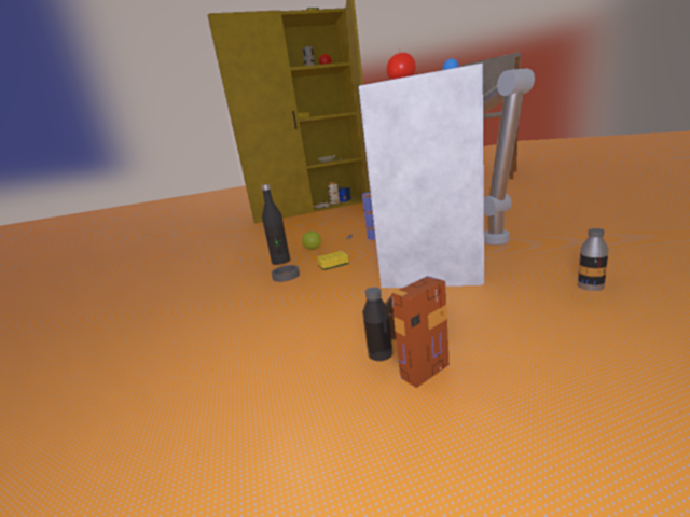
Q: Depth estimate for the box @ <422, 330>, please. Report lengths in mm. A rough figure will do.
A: About 567 millimetres
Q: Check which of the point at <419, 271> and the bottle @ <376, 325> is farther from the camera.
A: The point at <419, 271>
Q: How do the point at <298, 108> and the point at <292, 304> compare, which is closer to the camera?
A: The point at <292, 304>
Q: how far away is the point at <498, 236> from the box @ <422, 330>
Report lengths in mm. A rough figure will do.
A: About 769 millimetres
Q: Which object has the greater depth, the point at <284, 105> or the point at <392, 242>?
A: The point at <284, 105>
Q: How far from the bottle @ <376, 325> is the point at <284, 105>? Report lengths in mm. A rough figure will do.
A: About 1788 millimetres
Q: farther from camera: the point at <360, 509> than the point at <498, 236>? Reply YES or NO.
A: NO
